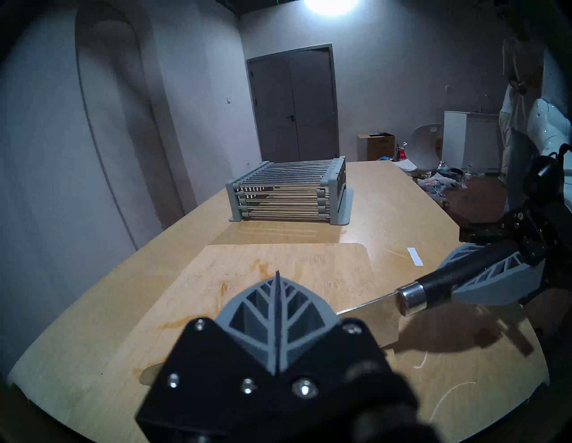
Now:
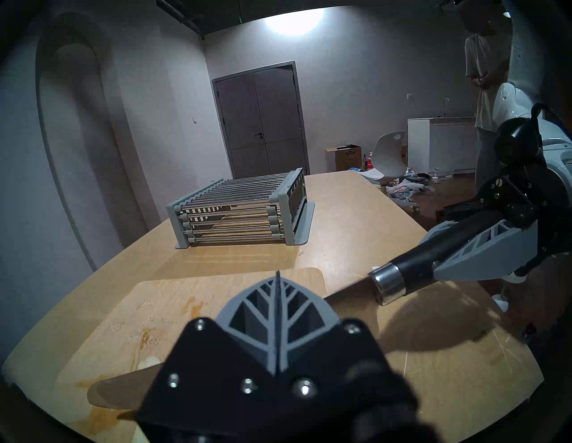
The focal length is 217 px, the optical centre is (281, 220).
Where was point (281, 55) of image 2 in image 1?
[318, 37]
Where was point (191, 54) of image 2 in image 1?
[227, 34]
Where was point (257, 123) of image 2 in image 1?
[289, 105]
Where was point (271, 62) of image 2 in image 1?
[307, 44]
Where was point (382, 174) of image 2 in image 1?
[414, 166]
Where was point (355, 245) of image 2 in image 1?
[392, 229]
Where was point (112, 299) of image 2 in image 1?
[180, 259]
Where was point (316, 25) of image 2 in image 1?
[355, 8]
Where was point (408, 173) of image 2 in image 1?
[440, 167]
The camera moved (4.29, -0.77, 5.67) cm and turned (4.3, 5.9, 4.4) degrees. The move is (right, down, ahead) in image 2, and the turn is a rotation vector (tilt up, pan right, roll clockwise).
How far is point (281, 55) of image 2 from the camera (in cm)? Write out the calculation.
In image 1: (318, 37)
Lens distortion: too large to triangulate
Estimated depth ≈ 354.3 cm
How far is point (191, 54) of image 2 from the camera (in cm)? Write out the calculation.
In image 1: (227, 34)
Lens distortion: too large to triangulate
Estimated depth ≈ 317.2 cm
